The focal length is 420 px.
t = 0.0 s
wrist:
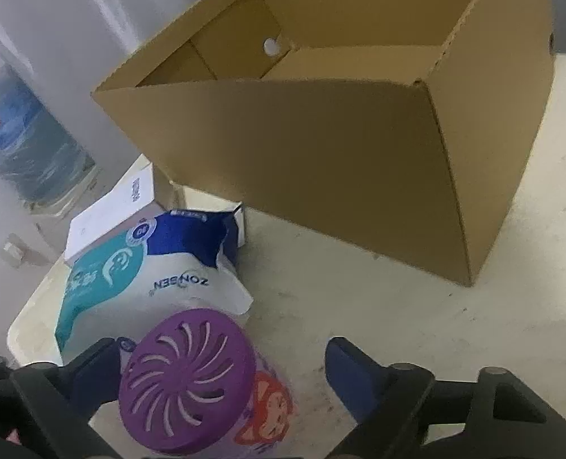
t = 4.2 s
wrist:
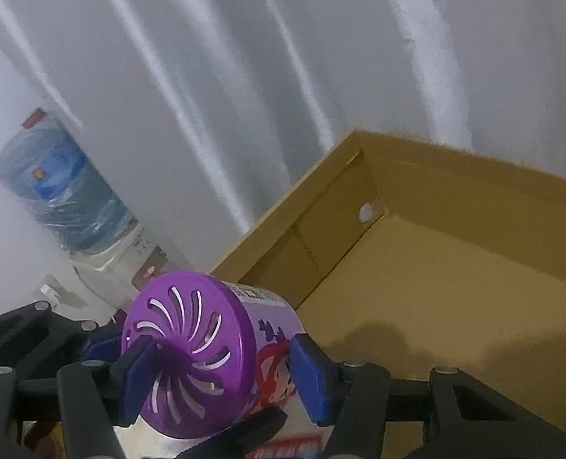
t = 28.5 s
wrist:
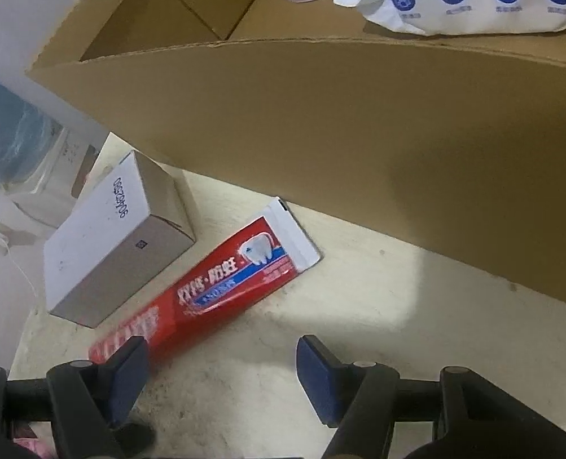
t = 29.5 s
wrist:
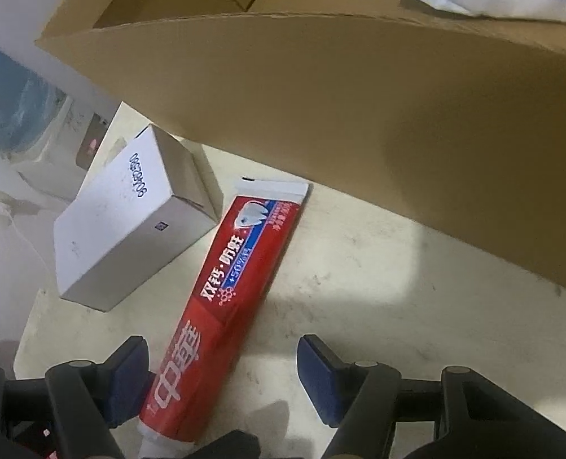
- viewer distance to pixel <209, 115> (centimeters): 17.9
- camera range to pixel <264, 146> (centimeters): 18.3
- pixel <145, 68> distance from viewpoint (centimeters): 15.3
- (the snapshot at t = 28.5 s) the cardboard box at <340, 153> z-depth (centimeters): 12.3
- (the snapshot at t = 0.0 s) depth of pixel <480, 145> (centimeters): 14.7
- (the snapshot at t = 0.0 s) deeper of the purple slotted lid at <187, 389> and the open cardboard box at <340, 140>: open cardboard box
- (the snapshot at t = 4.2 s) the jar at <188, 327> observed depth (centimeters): 13.1
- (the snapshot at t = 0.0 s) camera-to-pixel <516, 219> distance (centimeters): 19.0
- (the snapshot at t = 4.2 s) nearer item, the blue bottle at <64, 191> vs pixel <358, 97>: pixel <358, 97>
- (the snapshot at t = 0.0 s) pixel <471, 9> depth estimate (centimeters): 12.5
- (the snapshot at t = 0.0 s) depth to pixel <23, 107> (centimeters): 87.8
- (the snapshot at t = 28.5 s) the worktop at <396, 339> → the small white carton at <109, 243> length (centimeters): 15.0
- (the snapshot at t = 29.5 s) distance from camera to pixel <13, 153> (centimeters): 92.0
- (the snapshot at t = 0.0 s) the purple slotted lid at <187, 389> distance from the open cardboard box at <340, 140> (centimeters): 10.6
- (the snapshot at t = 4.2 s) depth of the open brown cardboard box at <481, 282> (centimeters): 34.0
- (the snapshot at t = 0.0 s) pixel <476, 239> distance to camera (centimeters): 16.5
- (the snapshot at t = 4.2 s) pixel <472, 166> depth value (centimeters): 30.9
